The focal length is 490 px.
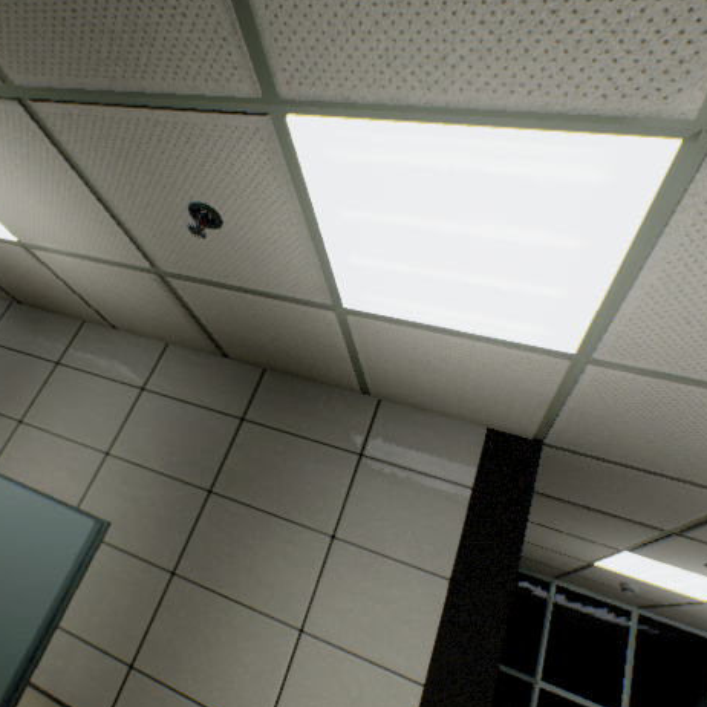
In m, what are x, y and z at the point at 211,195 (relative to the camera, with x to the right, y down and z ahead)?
(-0.52, -0.58, 1.77)

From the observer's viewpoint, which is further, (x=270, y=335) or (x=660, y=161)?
(x=270, y=335)

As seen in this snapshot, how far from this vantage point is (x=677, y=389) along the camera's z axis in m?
1.90

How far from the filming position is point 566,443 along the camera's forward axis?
266 centimetres

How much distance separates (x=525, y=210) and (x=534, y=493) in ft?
9.23

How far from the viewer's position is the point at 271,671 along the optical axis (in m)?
2.43

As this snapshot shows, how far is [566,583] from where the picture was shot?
22.3 feet

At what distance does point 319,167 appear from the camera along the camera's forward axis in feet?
4.85

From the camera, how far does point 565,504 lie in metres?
3.63

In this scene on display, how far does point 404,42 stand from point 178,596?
2800 millimetres

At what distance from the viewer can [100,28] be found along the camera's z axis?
1.28 meters

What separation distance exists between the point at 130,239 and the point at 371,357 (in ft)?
4.29

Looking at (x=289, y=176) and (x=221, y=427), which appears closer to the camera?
(x=289, y=176)

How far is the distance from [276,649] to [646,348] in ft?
7.23

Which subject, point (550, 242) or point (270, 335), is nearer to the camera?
point (550, 242)

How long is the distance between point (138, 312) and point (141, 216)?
122 cm

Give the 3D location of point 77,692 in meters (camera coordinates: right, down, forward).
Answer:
(-1.48, 1.81, 2.50)

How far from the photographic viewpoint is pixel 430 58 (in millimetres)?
1091

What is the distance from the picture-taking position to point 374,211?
1574 millimetres

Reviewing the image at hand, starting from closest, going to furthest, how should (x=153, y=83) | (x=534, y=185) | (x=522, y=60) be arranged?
(x=522, y=60) < (x=534, y=185) < (x=153, y=83)

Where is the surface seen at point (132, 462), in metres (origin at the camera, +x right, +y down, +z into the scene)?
(-1.45, 0.71, 3.09)

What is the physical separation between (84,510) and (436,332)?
8.14ft

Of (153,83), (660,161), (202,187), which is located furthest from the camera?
(202,187)
